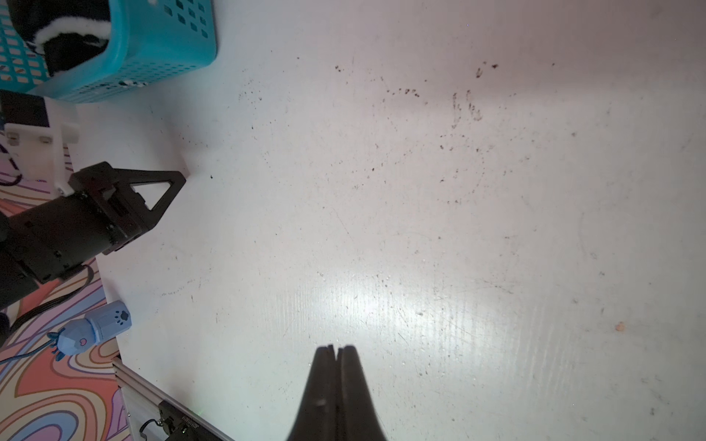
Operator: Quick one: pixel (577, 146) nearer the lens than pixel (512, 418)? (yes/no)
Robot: Yes
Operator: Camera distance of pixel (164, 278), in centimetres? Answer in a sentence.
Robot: The depth at pixel (164, 278) is 41.5 cm.
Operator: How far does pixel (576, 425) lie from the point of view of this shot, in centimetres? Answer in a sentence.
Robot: The camera is separated from pixel (576, 425) by 18.0 cm.
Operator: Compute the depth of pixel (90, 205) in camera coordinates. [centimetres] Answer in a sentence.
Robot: The estimated depth of pixel (90, 205) from the camera is 23.4 cm.
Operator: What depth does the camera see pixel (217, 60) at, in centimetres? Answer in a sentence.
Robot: Pixel (217, 60) is at a depth of 26.8 cm.
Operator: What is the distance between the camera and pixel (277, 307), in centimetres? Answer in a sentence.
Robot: The z-distance from the camera to pixel (277, 307) is 30.3 cm.
